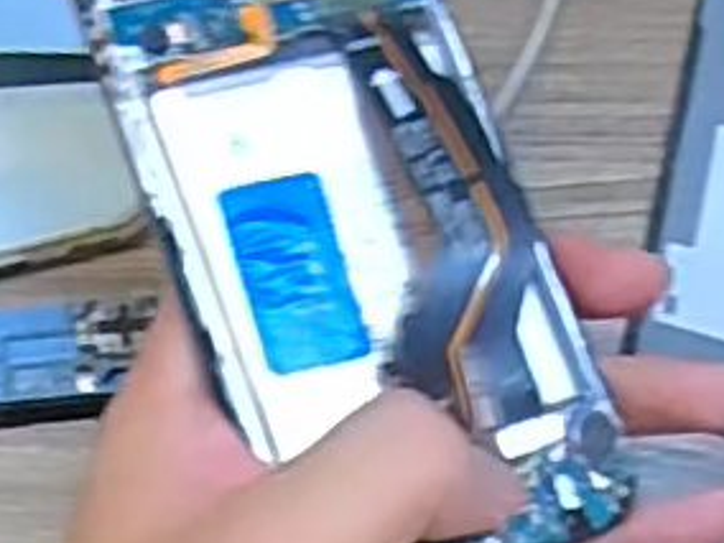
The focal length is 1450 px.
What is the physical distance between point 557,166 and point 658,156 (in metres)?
0.027

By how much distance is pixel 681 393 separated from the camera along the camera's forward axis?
0.282m

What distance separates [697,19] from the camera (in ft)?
1.265

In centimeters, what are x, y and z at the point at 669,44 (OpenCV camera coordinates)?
(8.1, -6.0, 38.3)

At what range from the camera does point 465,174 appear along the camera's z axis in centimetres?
27.4

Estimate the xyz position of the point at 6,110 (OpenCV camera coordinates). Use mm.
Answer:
(-87, -39, 354)

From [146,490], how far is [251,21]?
93mm

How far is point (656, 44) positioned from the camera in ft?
1.254

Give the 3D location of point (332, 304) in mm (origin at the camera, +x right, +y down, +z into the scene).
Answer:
(-5, 6, 270)

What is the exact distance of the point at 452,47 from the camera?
29.6 centimetres

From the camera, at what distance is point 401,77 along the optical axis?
0.283 metres

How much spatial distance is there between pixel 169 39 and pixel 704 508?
138 mm

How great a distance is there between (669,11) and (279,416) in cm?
18.5

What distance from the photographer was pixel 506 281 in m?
0.269

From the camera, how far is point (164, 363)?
0.267 m

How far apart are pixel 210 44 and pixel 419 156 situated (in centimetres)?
4.7

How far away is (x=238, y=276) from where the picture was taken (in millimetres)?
266

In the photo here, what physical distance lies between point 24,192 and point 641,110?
0.157 metres

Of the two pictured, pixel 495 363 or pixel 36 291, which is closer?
pixel 495 363
